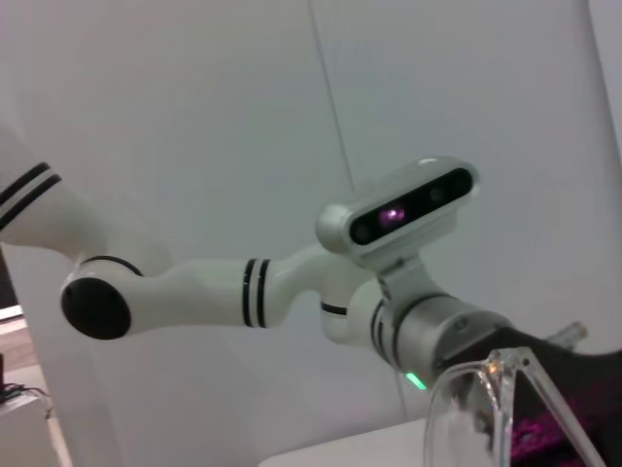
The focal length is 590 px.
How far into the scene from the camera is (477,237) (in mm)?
792

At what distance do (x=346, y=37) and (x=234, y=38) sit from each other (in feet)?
0.449

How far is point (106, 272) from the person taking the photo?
46.0cm

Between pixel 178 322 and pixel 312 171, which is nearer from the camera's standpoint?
pixel 178 322

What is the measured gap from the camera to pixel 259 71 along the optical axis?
0.727 meters

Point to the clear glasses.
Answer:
[504,388]

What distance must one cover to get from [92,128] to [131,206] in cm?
10.4

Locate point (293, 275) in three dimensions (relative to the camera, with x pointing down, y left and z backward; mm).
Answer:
(32, 19, -462)

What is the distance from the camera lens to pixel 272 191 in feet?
2.464

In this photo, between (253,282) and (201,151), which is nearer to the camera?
(253,282)

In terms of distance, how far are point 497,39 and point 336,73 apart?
206mm

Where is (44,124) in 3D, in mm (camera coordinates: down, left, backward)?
(-134, 329, -716)

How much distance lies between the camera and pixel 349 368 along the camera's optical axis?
809 mm

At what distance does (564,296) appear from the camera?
81.9cm

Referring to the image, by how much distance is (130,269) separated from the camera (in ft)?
1.555

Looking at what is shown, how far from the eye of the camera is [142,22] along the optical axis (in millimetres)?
711

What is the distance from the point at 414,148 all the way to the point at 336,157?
0.335ft
